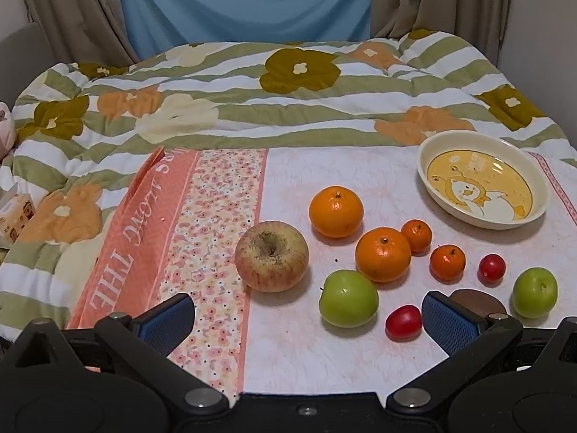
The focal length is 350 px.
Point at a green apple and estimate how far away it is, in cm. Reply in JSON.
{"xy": [349, 300], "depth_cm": 30.6}
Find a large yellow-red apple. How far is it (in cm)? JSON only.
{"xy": [273, 251], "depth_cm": 33.7}
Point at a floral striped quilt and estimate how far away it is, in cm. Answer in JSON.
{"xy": [89, 122], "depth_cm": 93.0}
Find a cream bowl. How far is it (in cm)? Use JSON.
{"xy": [462, 142], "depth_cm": 50.7}
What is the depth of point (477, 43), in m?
1.38
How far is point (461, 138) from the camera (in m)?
0.51
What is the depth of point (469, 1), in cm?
122.4
